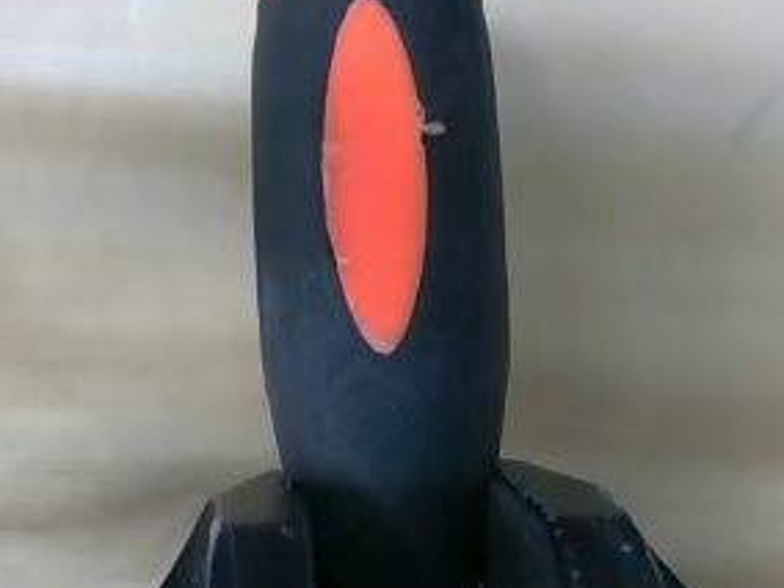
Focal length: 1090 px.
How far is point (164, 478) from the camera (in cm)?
13.1
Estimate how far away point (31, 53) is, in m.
0.142
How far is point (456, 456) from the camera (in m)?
0.092
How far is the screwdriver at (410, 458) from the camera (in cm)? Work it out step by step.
True span ~ 1.9 cm
Opposite edges: (284, 466), (499, 454)
Span in the image = sqrt((499 - 284)**2 + (466 - 454)**2) = 215 px
Depth = focal length * true span / span in the image = 1090 * 1.9 / 215 = 9.6 cm
